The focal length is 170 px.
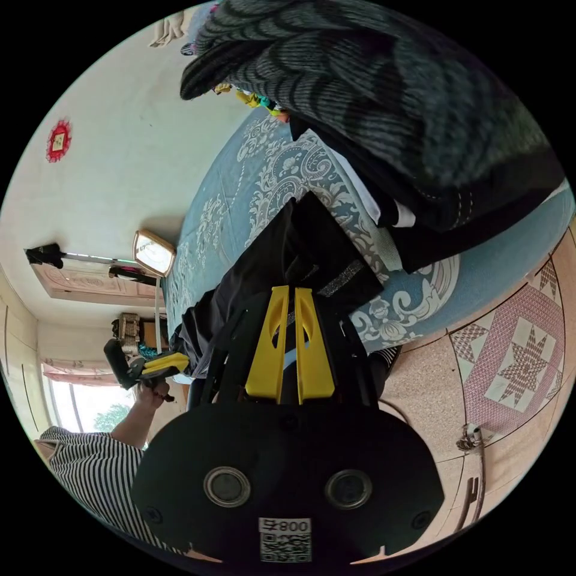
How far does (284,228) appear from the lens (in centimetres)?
28.1

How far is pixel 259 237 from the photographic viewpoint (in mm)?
332

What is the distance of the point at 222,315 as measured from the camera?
389 millimetres

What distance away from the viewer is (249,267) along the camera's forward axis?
0.34 meters

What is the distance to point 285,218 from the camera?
282 millimetres

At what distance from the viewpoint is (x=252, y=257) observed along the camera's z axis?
0.34m

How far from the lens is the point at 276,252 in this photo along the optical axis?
0.29 metres

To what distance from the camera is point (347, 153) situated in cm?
11.4

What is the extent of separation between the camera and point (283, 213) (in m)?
0.29
